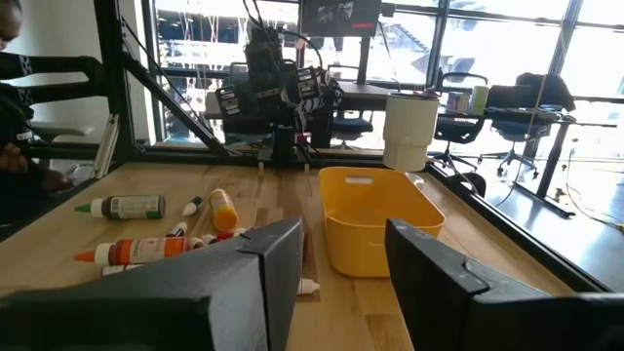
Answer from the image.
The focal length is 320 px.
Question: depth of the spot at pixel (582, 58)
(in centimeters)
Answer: 360.0 centimeters

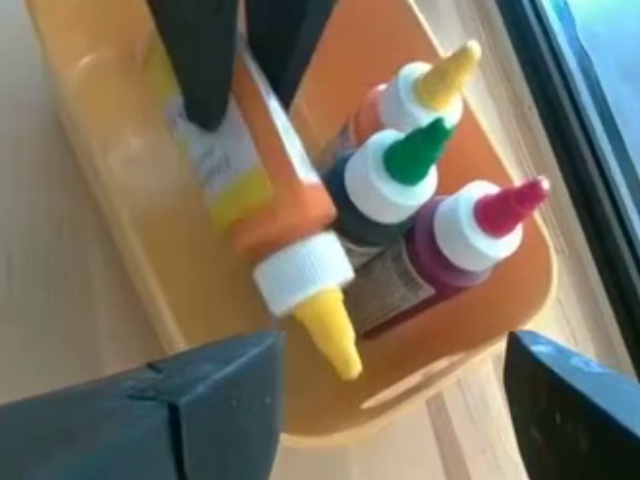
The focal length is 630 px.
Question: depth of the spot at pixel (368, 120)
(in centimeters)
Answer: 22.4 centimeters

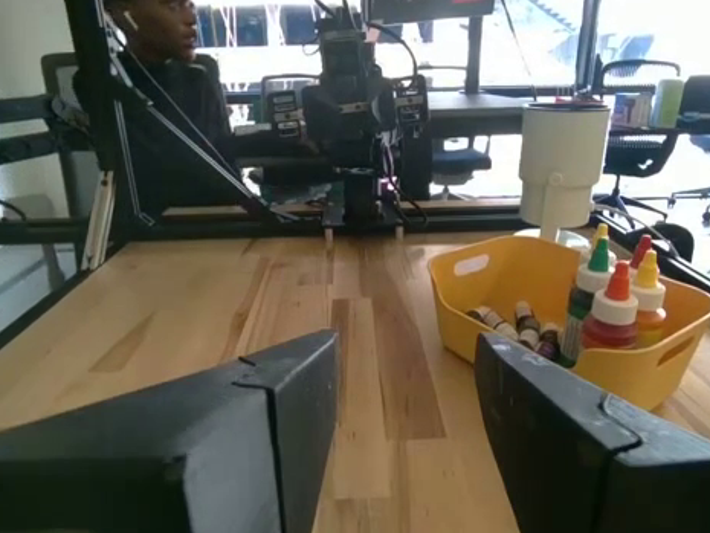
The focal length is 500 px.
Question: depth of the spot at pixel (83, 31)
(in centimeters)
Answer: 64.3 centimeters

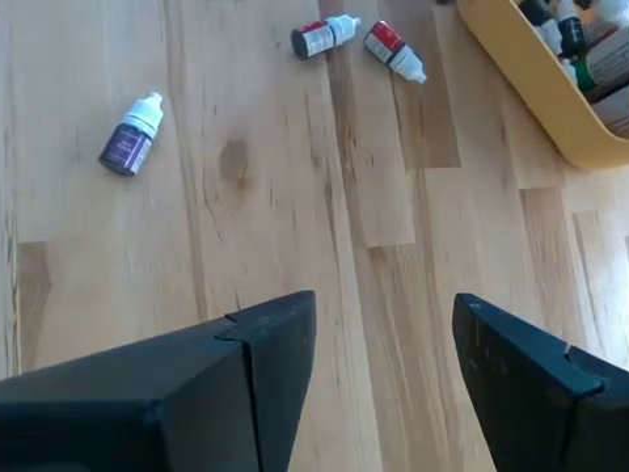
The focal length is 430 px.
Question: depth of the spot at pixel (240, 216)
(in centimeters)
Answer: 25.2 centimeters

